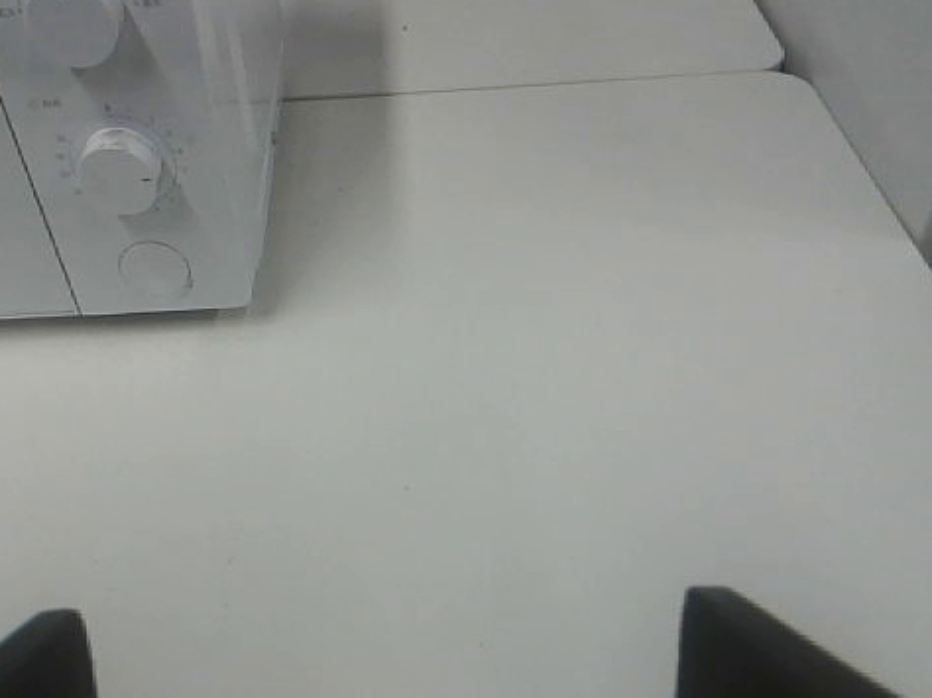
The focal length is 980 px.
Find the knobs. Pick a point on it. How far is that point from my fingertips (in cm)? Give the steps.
Where the fingertips would meet: pixel (372, 665), depth ≈ 12.0 cm
Knobs: pixel (118, 166), depth ≈ 44.1 cm
Ahead = object depth − fingertip depth = 44.1 − 12.0 = 32.1 cm
Right of the fingertips ≈ -11.3 cm
Down from the fingertips ≈ -14.0 cm
Distance = √(ahead² + right² + down²) = √(32.1² + (-11.3)² + (-14.0)²) = 36.8 cm
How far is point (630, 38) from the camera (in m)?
0.746
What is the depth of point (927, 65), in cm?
53.0
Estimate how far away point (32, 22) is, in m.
0.395
